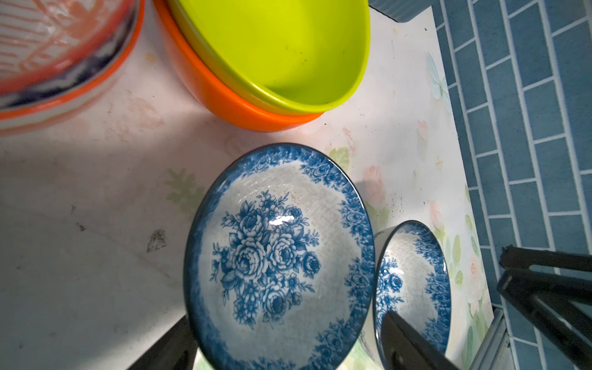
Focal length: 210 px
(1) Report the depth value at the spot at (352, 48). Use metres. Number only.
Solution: 0.129
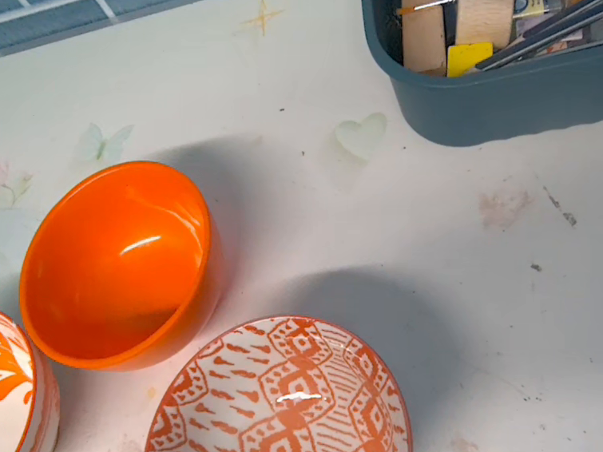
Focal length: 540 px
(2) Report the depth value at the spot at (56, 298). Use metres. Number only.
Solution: 0.312
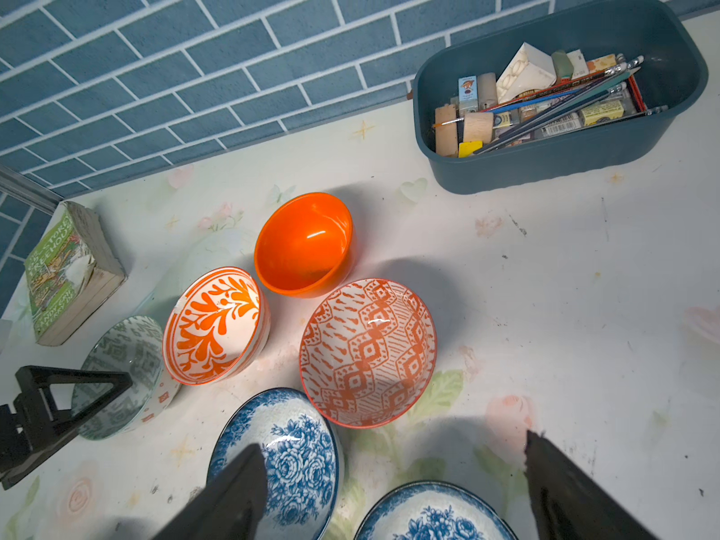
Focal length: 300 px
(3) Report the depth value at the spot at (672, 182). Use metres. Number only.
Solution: 0.267
